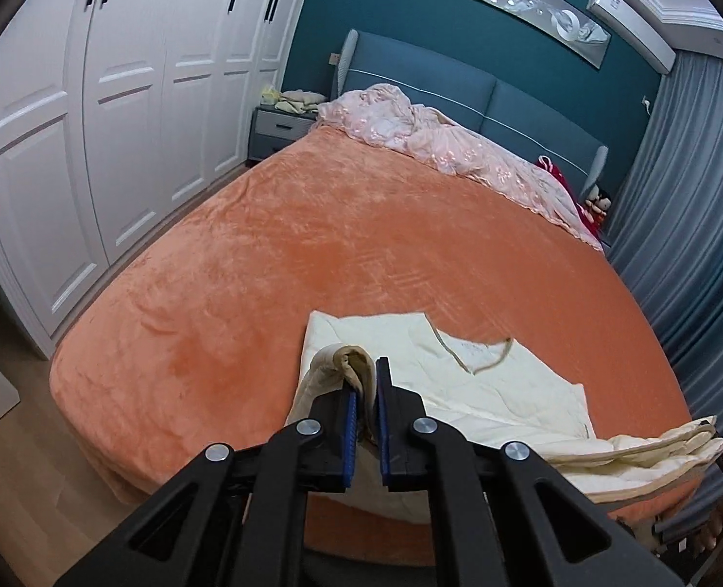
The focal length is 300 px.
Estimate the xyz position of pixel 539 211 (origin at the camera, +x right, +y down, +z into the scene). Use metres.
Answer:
(0.930, -0.430, 1.333)

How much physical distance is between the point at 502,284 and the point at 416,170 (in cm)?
70.4

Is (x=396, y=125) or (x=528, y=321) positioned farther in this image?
(x=396, y=125)

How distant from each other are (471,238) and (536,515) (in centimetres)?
85.3

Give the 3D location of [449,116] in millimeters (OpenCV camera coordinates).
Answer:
(524, -1059, 1511)

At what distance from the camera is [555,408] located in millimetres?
401

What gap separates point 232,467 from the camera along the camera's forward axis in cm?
6.6

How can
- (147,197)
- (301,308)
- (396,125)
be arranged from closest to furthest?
(301,308) → (147,197) → (396,125)

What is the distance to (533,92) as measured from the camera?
4.506ft

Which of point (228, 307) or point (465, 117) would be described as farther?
point (465, 117)

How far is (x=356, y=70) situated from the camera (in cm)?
144.1

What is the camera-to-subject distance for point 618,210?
1.664 meters

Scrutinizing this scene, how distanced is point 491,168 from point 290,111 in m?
1.210

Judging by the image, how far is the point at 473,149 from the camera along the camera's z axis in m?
1.315

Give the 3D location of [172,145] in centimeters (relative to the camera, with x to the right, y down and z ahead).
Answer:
(-83.6, -64.8, 101.2)

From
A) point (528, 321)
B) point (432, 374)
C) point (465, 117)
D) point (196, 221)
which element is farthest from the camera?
point (465, 117)

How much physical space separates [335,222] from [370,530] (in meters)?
0.600

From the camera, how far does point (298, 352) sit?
0.398 meters

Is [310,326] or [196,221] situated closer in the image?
[310,326]

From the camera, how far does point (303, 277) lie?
51.1 centimetres

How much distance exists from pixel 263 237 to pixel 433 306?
354 millimetres

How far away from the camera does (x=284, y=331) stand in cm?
41.7

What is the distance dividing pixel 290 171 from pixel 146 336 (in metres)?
0.654
